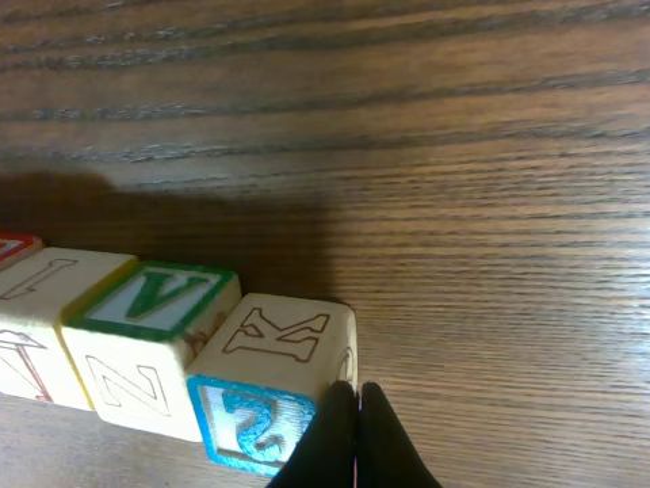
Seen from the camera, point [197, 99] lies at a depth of 3.9 inches.
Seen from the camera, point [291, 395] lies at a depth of 3.4 inches.
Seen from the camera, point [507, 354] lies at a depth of 4.1 inches.
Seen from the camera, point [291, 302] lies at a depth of 4.4 inches.
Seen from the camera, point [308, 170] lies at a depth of 3.8 inches.
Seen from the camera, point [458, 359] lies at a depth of 4.3 inches.
